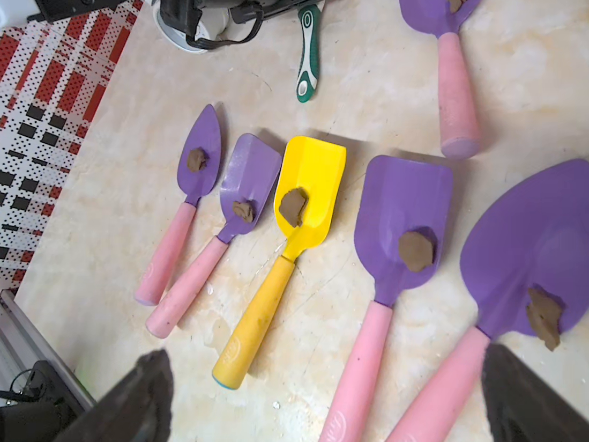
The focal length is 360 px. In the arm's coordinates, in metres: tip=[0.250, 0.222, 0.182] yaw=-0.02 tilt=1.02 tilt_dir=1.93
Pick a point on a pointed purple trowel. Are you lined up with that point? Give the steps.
Pointed purple trowel: at (534, 246)
Spot straight below the gripper: (457, 369)
Error right in the picture ≈ 0.053 m
Error up in the picture ≈ 0.065 m
Picture right, in the arm's axes = (cos(yaw), sin(yaw)) = (cos(-0.02), sin(-0.02)) = (1.000, -0.020)
Picture up, in the arm's axes = (-sin(yaw), cos(yaw)) = (0.020, 1.000)
Move = error right × picture right + error up × picture up = 0.053 × (1.000, -0.020) + 0.065 × (0.020, 1.000) = (0.054, 0.064) m
Goal = tip + move = (0.250, 0.222) + (0.054, 0.064) = (0.304, 0.286) m
Distance to move = √(0.054² + 0.064²) = 0.084 m
Lined up (within 0.02 m)? 0.084 ≥ 0.02, so no
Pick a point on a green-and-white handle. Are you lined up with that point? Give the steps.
Green-and-white handle: at (308, 50)
Spot straight below the gripper: (457, 369)
Error right in the picture ≈ -0.109 m
Error up in the picture ≈ 0.275 m
Picture right, in the arm's axes = (cos(yaw), sin(yaw)) = (cos(-0.02), sin(-0.02)) = (1.000, -0.020)
Picture up, in the arm's axes = (-sin(yaw), cos(yaw)) = (0.020, 1.000)
Move = error right × picture right + error up × picture up = -0.109 × (1.000, -0.020) + 0.275 × (0.020, 1.000) = (-0.103, 0.277) m
Goal = tip + move = (0.250, 0.222) + (-0.103, 0.277) = (0.147, 0.499) m
Distance to move = √((-0.103)² + 0.277²) = 0.296 m
Lined up (within 0.02 m)? 0.296 ≥ 0.02, so no
